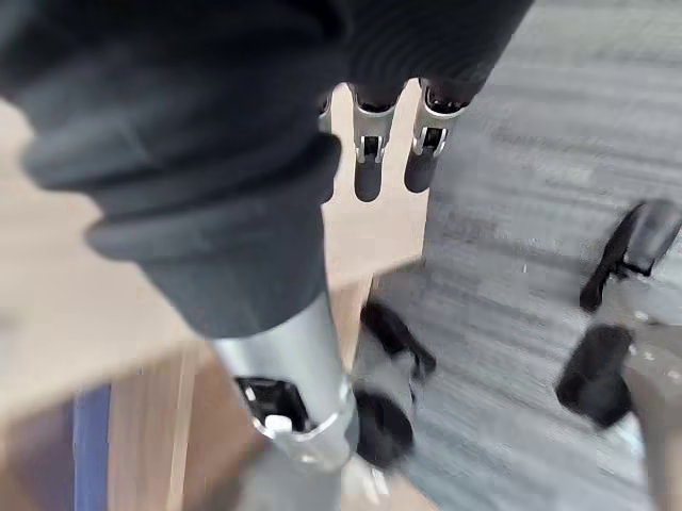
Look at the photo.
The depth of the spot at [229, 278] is 0.06 m.
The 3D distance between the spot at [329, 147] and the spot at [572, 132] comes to 0.62 m.
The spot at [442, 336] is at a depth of 0.66 m.
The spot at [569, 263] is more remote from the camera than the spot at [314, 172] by 0.48 m.
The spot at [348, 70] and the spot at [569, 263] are 0.62 m apart.
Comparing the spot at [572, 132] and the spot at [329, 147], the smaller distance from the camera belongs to the spot at [329, 147].
